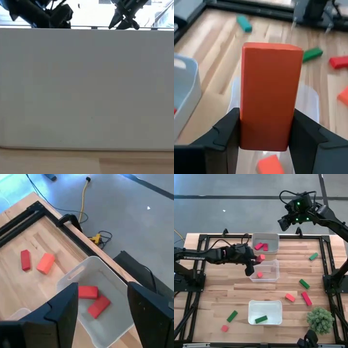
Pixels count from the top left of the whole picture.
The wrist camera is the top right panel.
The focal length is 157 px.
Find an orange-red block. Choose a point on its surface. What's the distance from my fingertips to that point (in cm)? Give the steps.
Where the fingertips would meet: pixel (263, 115), depth ~ 11.0 cm
Orange-red block: pixel (269, 94), depth ~ 8.1 cm
Ahead = object depth - fingertip depth = 8.1 - 11.0 = -2.9 cm
Right of the fingertips ~ 0.1 cm
Down from the fingertips ~ -1.6 cm
Straight-line distance = sqrt(ahead**2 + right**2 + down**2) = sqrt((-2.9)**2 + 0.1**2 + (-1.6)**2) = 3.3 cm
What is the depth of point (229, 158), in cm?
7.0
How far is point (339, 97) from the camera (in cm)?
33.8
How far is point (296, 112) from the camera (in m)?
0.095
